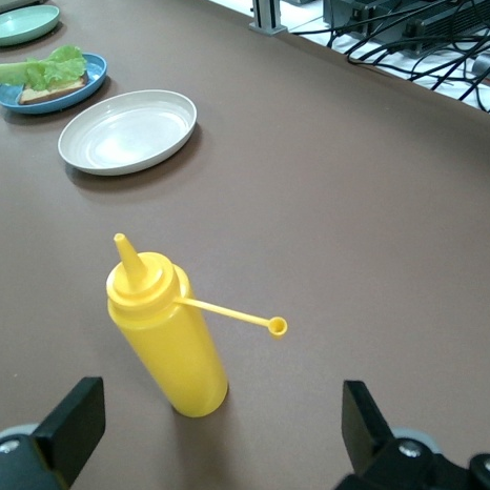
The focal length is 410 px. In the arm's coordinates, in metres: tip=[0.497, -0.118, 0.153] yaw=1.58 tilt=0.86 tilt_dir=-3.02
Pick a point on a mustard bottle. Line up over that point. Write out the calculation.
Mustard bottle: pixel (154, 307)
Where the gripper would land: (267, 479)
Offset right in the picture ~ -0.044 m
Offset up in the picture ~ 0.051 m
Picture right, in the arm's axes = (cos(yaw), sin(yaw)) = (cos(1.58), sin(1.58)) = (-0.009, 1.000)
Picture up, in the arm's axes = (-sin(yaw), cos(yaw)) = (-1.000, -0.009)
Move = offset right * picture right + offset up * picture up = -0.044 * (-0.009, 1.000) + 0.051 * (-1.000, -0.009) = (-0.051, -0.044) m
Goal = tip + move = (0.497, -0.118) + (-0.051, -0.044) = (0.446, -0.162) m
Length of the move = sqrt((-0.051)**2 + (-0.044)**2) = 0.067 m
Lined up already (within 0.02 m)? 0.067 >= 0.02, so no
